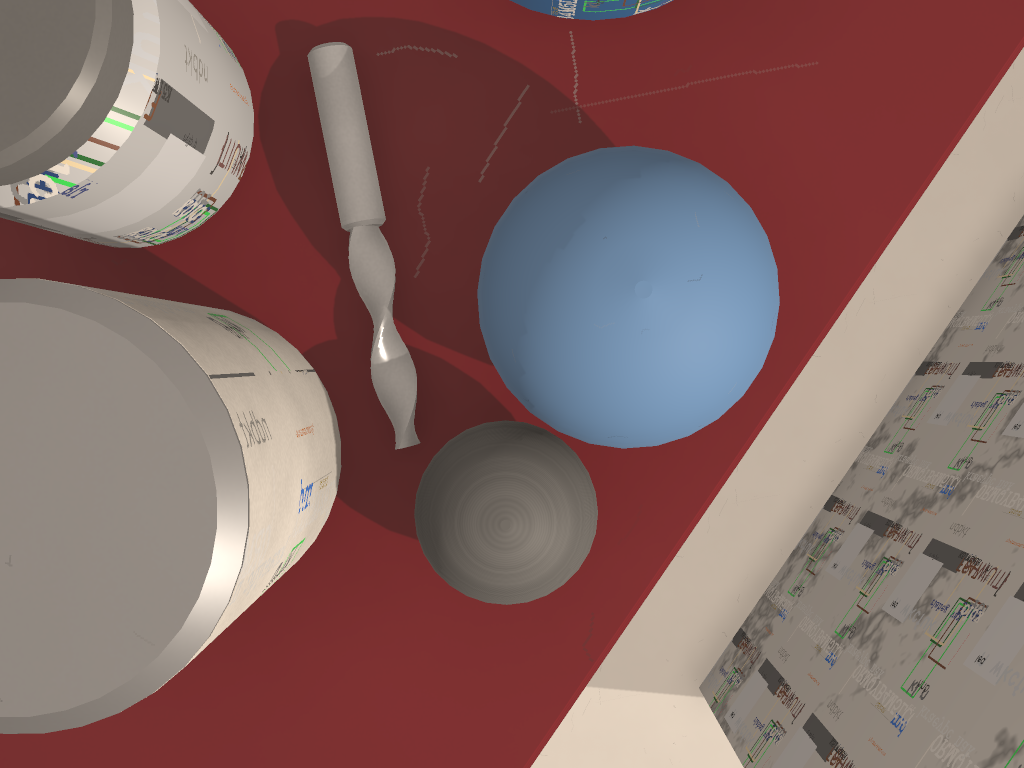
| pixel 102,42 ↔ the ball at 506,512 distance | 123mm. |
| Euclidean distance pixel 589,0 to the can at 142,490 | 156mm. |
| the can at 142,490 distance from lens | 184mm. |
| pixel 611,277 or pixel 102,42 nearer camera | Pixel 102,42. |
